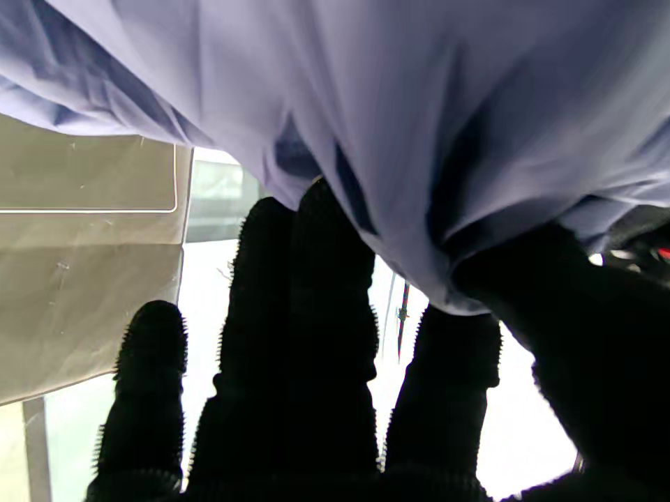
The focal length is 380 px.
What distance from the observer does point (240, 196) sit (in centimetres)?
60.6

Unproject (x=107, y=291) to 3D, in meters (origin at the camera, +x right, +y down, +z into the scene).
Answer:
(-0.278, 0.049, 0.474)

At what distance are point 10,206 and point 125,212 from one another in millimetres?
110

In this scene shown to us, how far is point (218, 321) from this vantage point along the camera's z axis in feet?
2.028

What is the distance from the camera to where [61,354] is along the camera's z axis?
0.448 meters

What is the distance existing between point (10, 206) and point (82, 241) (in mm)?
75

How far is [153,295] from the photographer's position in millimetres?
521

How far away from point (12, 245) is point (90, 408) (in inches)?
9.54

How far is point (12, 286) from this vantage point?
40.2 cm

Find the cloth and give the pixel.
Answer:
(440,265)

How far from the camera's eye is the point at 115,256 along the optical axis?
0.473m

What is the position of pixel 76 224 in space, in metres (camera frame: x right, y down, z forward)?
(-0.290, -0.030, 0.434)

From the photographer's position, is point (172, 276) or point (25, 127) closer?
point (25, 127)

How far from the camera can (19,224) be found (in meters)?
0.396

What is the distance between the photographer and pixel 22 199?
0.394m

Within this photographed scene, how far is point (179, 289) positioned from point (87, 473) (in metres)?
0.275
